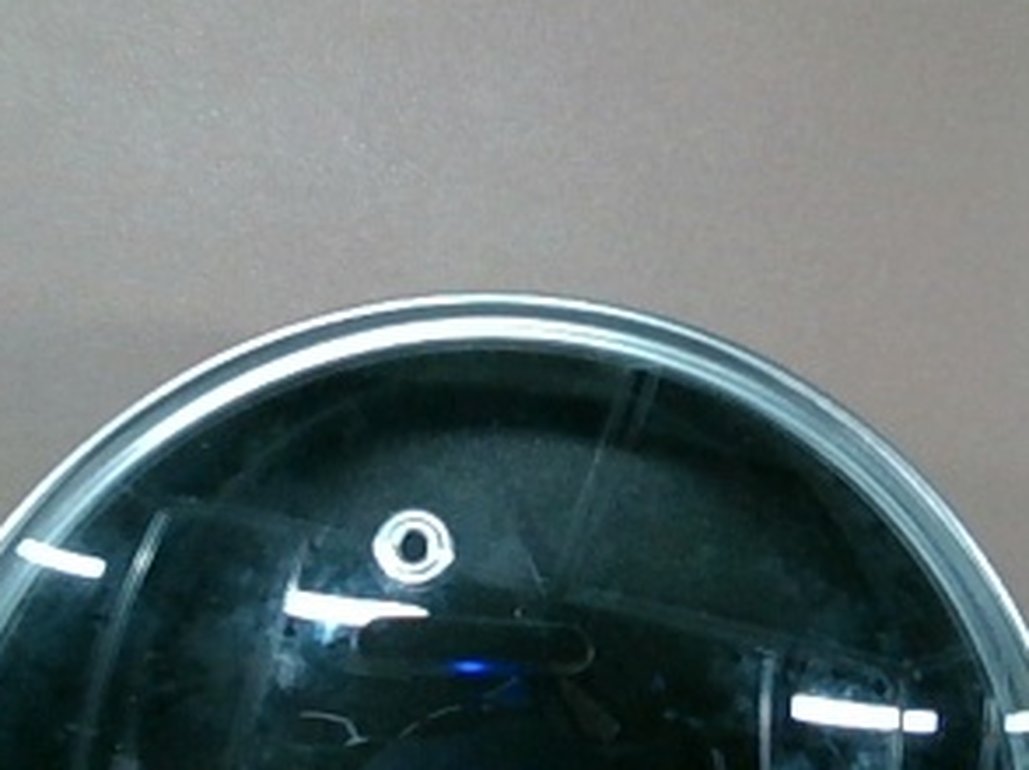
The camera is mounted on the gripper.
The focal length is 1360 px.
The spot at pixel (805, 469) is 86 mm above the table.
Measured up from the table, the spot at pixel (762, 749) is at 84 mm.
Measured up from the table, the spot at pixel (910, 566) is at 86 mm.
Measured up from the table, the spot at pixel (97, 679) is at 81 mm.
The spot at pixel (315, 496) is 83 mm above the table.
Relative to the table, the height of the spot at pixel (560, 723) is 86 mm.
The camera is 282 mm above the table.
